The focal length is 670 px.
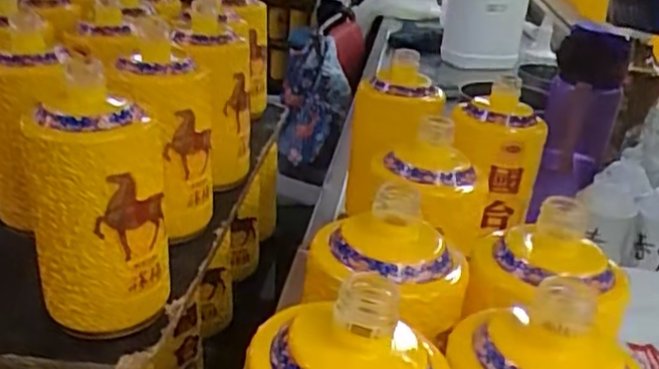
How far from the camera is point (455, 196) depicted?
0.45 m

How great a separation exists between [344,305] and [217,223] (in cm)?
38.2

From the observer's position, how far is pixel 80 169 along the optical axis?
412 mm

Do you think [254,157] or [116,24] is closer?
[116,24]

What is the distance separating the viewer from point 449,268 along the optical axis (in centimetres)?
35.3

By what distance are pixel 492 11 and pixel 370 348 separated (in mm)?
1046

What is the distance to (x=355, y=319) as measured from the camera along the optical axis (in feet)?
0.85

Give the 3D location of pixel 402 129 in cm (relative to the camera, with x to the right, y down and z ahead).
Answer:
(7.2, -5.4, 66.4)

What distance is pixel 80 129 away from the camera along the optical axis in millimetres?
411

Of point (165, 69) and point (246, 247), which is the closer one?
point (165, 69)

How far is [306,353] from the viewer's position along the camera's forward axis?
0.853 feet

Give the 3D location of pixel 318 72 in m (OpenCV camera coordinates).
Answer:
(-0.018, -0.194, 1.165)

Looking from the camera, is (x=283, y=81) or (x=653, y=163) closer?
(x=653, y=163)

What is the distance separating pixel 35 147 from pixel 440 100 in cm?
36.7

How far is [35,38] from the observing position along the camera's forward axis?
1.837ft

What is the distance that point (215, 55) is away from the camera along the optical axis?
0.61m

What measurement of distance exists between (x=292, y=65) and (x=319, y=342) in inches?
39.83

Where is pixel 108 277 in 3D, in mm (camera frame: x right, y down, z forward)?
(-147, 62, 448)

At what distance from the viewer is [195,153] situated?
1.826 ft

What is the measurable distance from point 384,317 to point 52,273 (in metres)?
0.29

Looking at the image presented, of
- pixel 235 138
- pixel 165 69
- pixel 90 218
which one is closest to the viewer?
pixel 90 218

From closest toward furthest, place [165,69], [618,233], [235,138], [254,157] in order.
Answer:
[165,69] < [618,233] < [235,138] < [254,157]

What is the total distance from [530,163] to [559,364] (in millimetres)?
326
